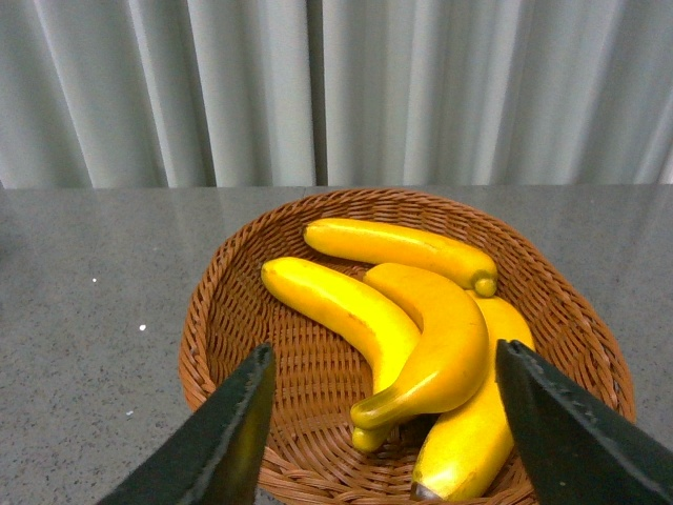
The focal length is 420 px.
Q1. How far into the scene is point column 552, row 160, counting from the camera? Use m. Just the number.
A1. 0.652

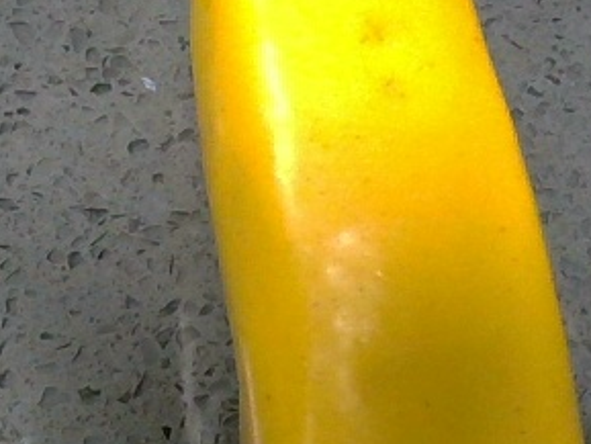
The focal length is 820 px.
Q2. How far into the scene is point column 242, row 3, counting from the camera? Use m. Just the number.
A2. 0.094

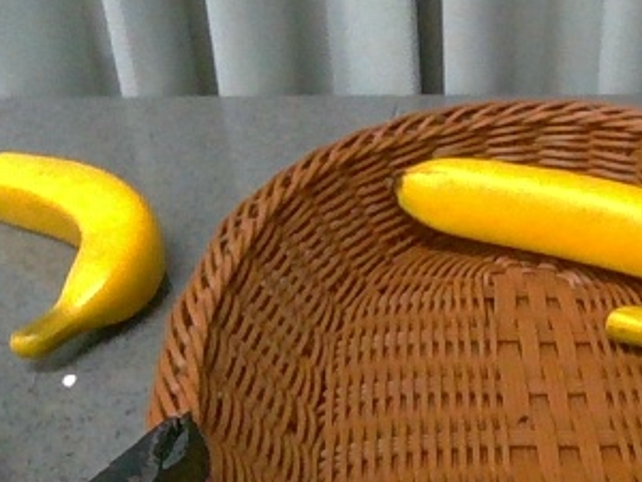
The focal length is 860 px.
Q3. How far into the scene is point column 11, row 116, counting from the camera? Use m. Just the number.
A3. 0.660

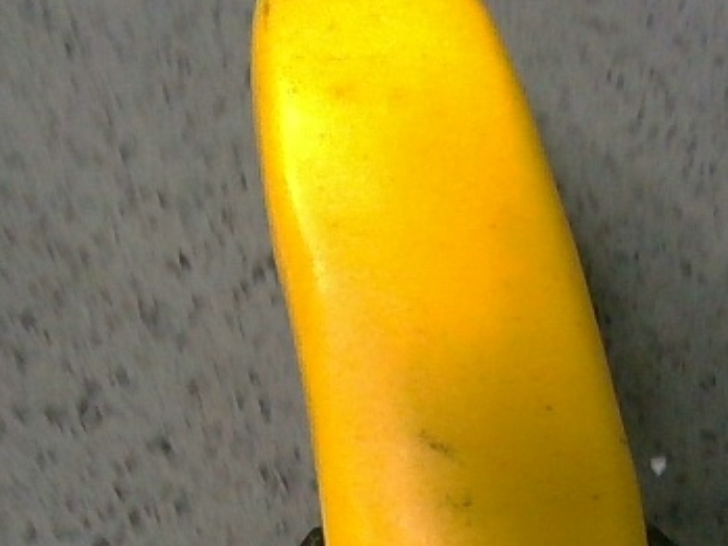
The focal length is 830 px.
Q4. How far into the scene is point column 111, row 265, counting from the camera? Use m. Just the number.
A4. 0.136

